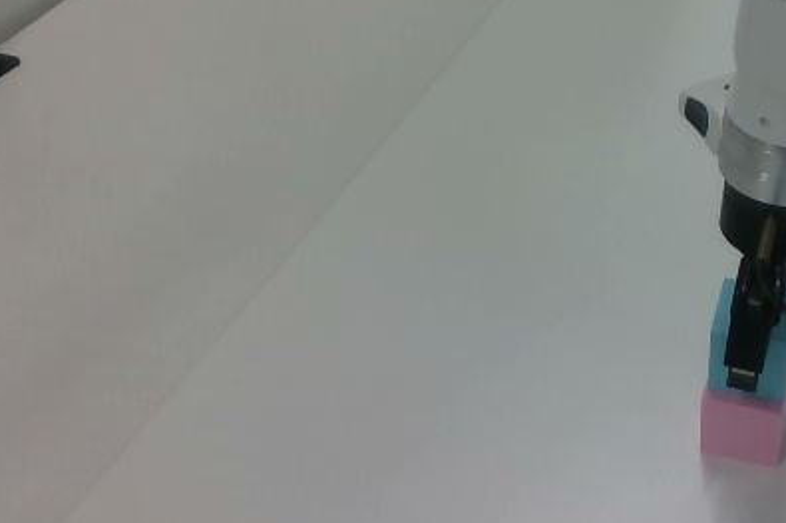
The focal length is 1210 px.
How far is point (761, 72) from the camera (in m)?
0.717
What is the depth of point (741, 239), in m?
0.808
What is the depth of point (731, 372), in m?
0.866
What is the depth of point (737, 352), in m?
0.829
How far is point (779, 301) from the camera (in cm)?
83.6
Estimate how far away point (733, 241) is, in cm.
81.5
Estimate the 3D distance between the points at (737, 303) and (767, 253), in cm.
3.8
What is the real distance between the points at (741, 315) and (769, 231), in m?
0.059
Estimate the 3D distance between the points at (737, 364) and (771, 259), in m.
0.078
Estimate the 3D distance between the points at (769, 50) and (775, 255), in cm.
16.0
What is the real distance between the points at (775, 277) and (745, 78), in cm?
15.2
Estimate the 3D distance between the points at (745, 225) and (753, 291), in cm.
4.6
